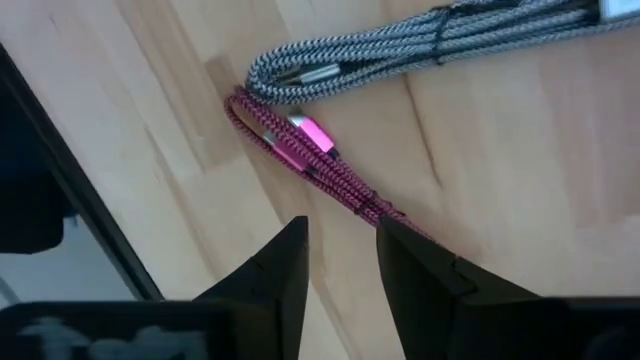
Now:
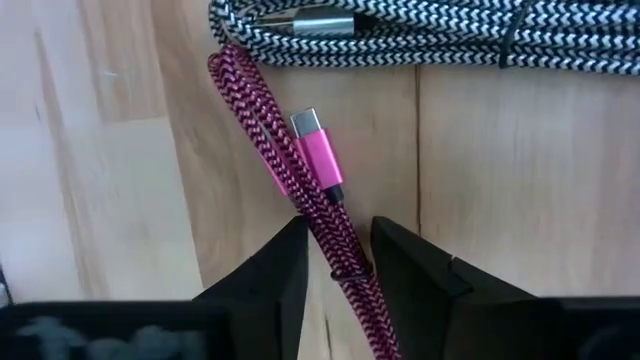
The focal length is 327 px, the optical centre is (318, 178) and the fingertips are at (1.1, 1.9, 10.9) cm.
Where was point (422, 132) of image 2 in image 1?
[419, 112]
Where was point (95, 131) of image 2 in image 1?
[199, 179]
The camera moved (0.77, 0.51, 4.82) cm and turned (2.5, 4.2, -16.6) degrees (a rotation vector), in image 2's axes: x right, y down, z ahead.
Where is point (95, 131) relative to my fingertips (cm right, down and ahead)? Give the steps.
In image 1: (199, 179)
Lens distortion: small
Corrected for the turn = (199, 179) rotated by (-2.5, -4.2, 16.6) degrees = (174, 155)
Disparity in x = 174 - 95 = 79 px
Pixels from centre = 174 - 318 = -144 px
Depth = (focal length * move right - pixels from centre * move ahead) / disparity = (327 * 0.77 - (-144) * 4.82) / 79 = (251.79 - (-694.08)) / 79 = 945.87 / 79 = 12.0 cm
Right of the camera = (x - centre x) * depth / focal length = (95 - 318) * 12.0 / 327 = -8.2 cm
Down from the camera = (y - centre y) * depth / focal length = (131 - 178) * 12.0 / 327 = -1.7 cm
From the fingertips = (right, down, depth) - fingertips = (-8.2, -1.7, 12.0) - (1.1, 1.9, 10.9) = (-9.3, -3.6, 1.1) cm
If I closed now, would that point be between the fingertips? no
